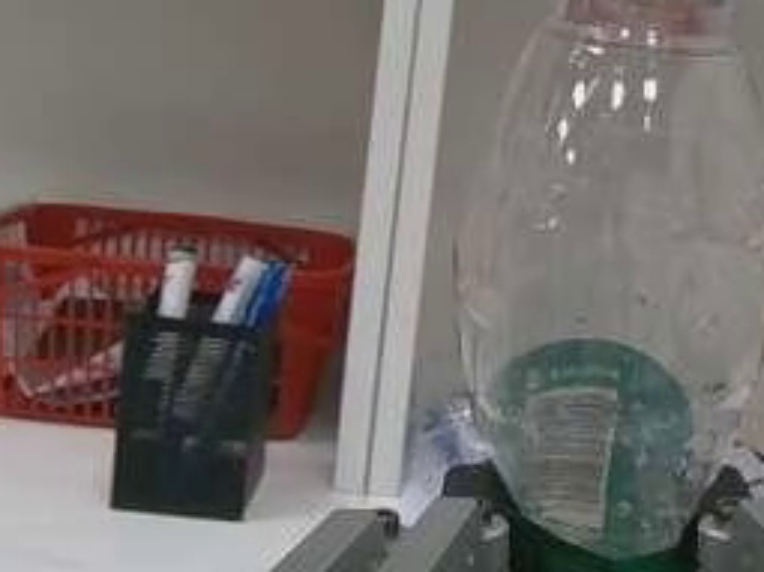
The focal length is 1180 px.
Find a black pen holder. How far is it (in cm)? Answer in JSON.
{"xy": [196, 378], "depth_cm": 61.7}
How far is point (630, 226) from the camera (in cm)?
15.8
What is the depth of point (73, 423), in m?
0.741
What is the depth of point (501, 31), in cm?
89.1
